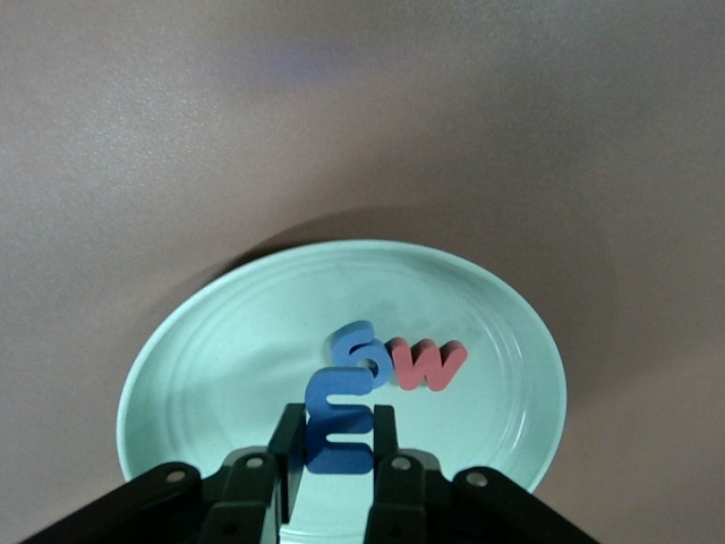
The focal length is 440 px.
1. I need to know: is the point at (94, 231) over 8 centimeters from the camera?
Yes.
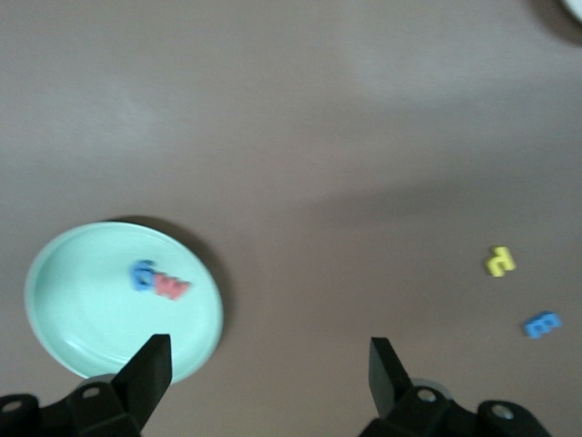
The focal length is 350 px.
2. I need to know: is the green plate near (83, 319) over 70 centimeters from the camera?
No.
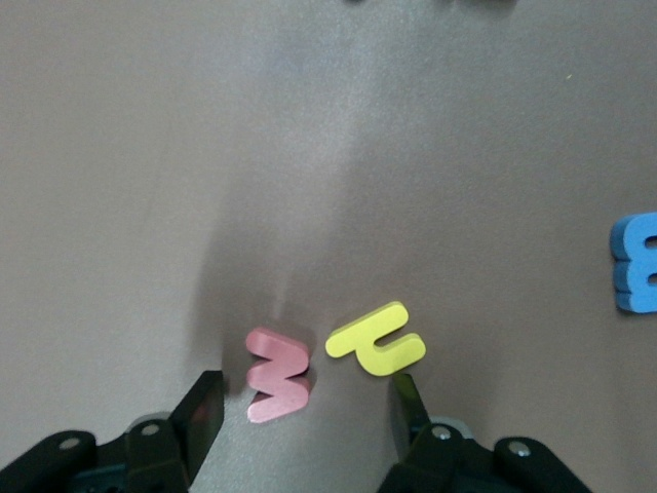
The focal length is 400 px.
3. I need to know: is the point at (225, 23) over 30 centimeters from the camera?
No.
